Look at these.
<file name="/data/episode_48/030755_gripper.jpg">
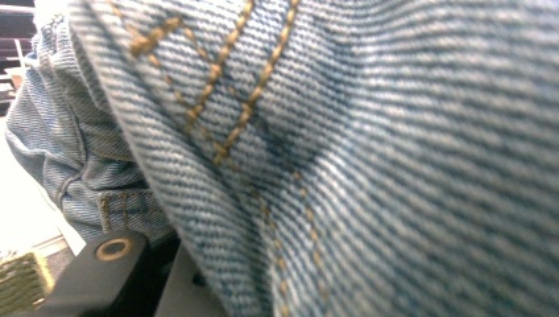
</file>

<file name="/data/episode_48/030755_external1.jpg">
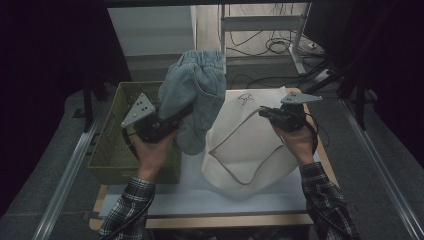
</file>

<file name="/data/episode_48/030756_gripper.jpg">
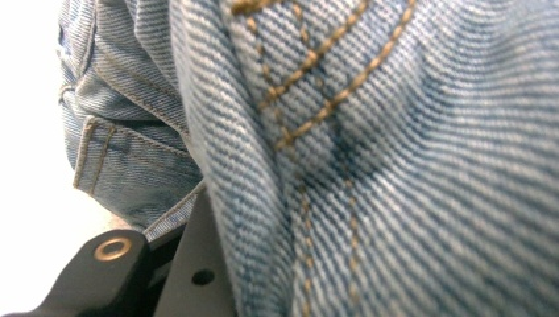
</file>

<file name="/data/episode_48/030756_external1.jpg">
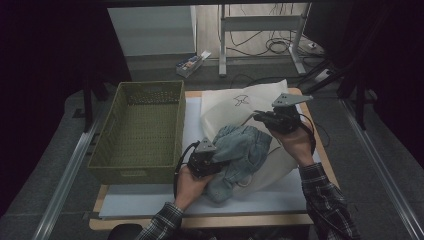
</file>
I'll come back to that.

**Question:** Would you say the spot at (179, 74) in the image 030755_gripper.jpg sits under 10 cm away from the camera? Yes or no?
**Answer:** yes

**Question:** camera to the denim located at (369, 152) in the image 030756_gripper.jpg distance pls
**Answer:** I'd say 5.3 cm.

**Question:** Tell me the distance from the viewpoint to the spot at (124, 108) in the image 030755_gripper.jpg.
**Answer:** Approximately 5.9 cm.

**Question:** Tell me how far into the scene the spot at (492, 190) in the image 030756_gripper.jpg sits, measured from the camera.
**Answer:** Its depth is about 4.1 cm.

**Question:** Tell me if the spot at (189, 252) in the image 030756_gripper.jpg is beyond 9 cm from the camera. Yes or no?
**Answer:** no

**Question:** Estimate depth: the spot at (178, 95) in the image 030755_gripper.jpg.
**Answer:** Around 5.9 cm.

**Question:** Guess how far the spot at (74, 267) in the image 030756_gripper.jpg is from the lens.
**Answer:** It's roughly 6.3 cm from the lens.

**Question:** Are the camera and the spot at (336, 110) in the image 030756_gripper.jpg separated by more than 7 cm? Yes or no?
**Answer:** no

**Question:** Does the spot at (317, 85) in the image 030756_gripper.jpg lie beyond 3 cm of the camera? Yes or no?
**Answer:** yes

